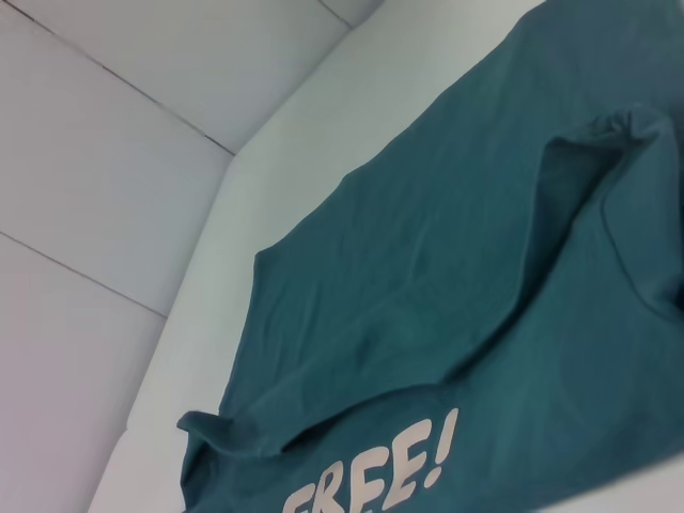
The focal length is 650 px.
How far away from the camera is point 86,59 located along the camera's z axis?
1.105 meters

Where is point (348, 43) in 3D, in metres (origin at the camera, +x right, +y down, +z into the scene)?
(0.000, -0.335, 1.011)

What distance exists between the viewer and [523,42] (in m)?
0.541

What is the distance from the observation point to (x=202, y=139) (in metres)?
1.226

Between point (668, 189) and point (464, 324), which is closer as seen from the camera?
point (668, 189)

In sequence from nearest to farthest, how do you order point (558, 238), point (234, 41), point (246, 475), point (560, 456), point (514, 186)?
point (560, 456) → point (558, 238) → point (514, 186) → point (246, 475) → point (234, 41)

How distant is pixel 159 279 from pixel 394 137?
57.5cm

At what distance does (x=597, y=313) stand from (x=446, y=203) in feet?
0.683

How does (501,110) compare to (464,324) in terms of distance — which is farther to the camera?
(501,110)

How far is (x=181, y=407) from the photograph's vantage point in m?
0.771

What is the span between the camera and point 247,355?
2.228ft

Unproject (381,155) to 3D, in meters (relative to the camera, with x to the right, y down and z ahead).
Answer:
(0.033, -0.107, 0.667)

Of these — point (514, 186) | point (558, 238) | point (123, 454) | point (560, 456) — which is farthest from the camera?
point (123, 454)

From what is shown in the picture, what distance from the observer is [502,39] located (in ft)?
1.894

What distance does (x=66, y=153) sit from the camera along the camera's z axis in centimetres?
104.4

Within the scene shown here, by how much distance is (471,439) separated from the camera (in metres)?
0.353

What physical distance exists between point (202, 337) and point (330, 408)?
40.0 cm

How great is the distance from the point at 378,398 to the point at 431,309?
7.1 centimetres

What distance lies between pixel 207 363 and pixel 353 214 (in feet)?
0.896

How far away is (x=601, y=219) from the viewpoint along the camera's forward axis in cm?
33.0

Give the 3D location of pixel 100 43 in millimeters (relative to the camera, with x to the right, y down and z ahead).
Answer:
(-409, -355, 1078)

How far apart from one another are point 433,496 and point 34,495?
2.300 ft

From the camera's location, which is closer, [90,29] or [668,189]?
[668,189]
